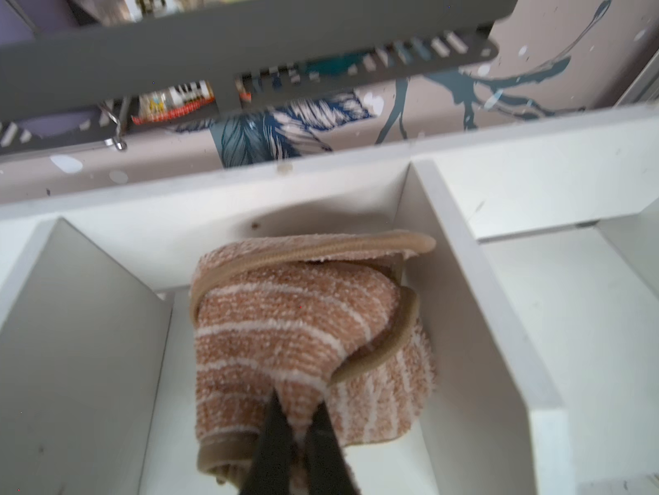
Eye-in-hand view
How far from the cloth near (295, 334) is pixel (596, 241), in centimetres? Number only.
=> 26.8
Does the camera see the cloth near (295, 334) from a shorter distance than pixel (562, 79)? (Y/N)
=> Y
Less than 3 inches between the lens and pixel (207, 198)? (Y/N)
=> N
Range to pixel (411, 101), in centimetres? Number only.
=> 42.5
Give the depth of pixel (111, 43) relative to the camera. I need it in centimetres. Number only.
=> 13.2
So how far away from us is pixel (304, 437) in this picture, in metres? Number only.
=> 0.076
